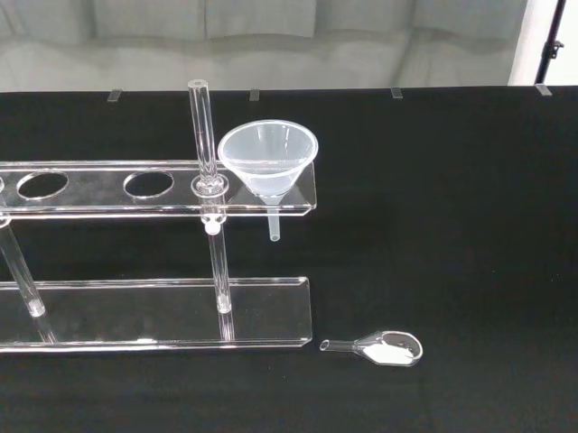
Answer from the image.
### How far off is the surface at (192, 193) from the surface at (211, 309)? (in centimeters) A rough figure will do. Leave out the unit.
19

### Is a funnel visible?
yes

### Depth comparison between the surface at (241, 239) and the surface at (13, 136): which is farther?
surface at (13, 136)

